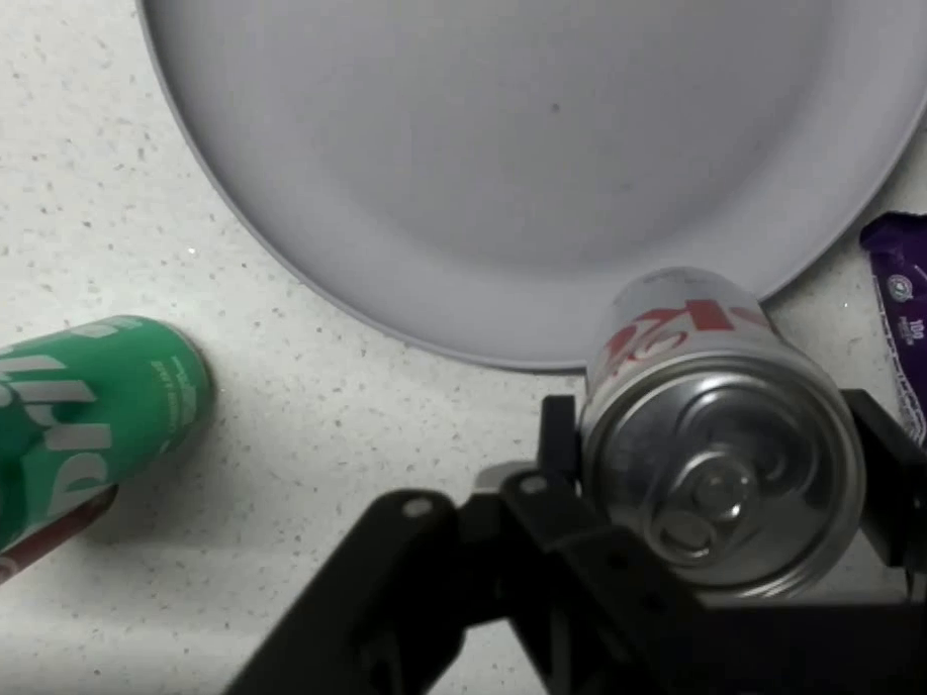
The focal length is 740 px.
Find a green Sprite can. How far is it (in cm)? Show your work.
Location: (49, 415)
Endpoints: (24, 341), (72, 510)
Size in pixels = sqrt((72 - 24)**2 + (510 - 341)**2) = 176 px
Real size ~ 5.5 cm
Distance from the camera = focal length * real size / size in pixels = 740 * 5.5 / 176 = 23.1 cm
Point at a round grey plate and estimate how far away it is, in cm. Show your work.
Location: (479, 155)
Endpoints: (216, 184), (881, 184)
Size in pixels = 881 - 216 = 665 px
Real size ~ 22.4 cm
Distance from the camera = focal length * real size / size in pixels = 740 * 22.4 / 665 = 24.9 cm
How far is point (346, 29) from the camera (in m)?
0.254
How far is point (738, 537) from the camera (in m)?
0.145
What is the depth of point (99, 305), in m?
0.292
